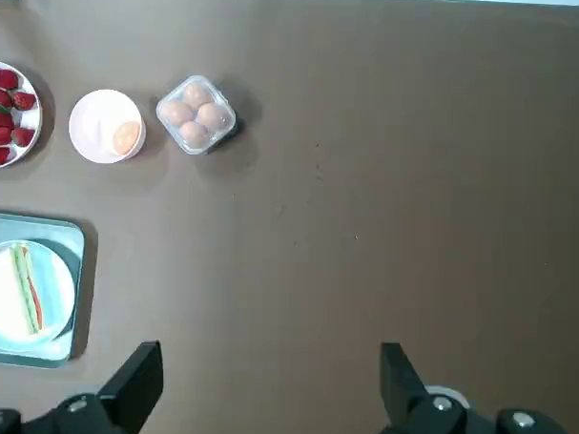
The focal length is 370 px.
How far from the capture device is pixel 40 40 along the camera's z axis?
25.23 inches

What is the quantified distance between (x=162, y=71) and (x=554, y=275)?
0.748 m

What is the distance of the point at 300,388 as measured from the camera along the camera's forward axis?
0.620m

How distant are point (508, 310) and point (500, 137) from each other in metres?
0.290

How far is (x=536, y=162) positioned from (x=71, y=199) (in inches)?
31.23

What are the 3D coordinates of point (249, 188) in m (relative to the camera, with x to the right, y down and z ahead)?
(-0.067, -0.048, 0.626)

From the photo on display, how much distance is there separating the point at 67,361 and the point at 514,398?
0.758 meters

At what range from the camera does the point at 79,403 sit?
9.7cm

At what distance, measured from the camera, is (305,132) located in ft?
2.047

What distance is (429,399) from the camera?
9.8 centimetres

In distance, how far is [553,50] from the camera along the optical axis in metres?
0.612

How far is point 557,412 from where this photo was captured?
0.605 m

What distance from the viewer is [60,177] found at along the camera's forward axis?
0.636 metres

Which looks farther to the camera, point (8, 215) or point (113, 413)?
point (8, 215)

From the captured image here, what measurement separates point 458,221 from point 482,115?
0.601 ft

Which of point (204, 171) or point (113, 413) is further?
point (204, 171)

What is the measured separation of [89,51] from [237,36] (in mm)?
257

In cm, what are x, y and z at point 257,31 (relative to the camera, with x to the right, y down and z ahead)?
(-5.5, -31.8, 62.9)

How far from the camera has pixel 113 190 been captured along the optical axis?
633 mm

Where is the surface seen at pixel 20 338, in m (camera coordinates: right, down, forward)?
(-0.446, 0.201, 0.613)
